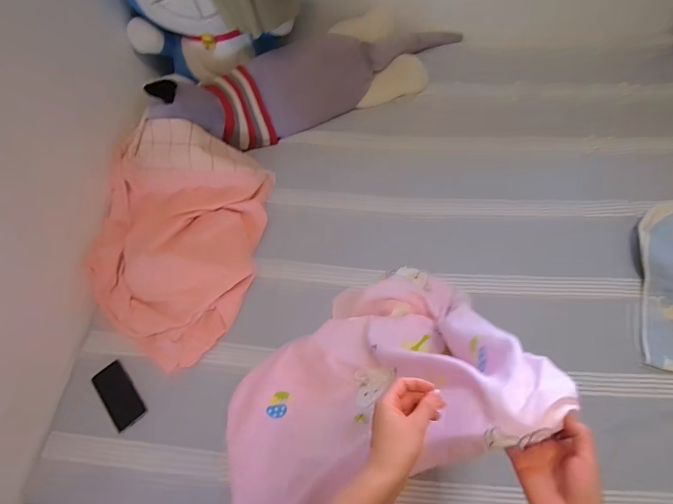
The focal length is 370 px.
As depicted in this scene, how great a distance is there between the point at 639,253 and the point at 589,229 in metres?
0.166

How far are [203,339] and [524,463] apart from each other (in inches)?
30.27

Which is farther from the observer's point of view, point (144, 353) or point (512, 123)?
point (512, 123)

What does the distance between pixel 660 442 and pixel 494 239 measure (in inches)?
26.54

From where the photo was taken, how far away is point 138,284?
0.967 meters

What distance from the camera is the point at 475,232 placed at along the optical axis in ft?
4.122

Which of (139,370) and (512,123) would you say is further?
(512,123)

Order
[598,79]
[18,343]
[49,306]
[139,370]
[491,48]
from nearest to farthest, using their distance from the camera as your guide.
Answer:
[18,343] → [49,306] → [139,370] → [598,79] → [491,48]

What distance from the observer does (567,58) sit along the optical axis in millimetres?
1086

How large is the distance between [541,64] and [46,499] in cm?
171.4

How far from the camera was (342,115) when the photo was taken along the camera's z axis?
1.241 meters

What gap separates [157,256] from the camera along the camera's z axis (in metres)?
0.969

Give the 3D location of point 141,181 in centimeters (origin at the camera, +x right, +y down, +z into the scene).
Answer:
(-54.6, -19.9, 108.4)

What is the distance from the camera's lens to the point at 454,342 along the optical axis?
0.675m

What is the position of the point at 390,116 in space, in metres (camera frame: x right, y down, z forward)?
(0.192, -0.471, 1.283)

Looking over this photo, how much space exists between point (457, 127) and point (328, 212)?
1.762 feet

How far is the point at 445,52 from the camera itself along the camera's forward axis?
4.022 ft

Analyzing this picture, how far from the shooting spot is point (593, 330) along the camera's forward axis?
98.2 centimetres

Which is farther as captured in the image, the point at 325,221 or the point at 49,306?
the point at 325,221

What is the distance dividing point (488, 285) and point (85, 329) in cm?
116.4

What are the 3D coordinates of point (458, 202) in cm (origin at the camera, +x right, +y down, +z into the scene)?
(43.4, -17.5, 128.7)

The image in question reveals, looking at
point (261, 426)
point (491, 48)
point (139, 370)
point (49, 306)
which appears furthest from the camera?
point (491, 48)

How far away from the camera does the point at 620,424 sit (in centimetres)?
85.2
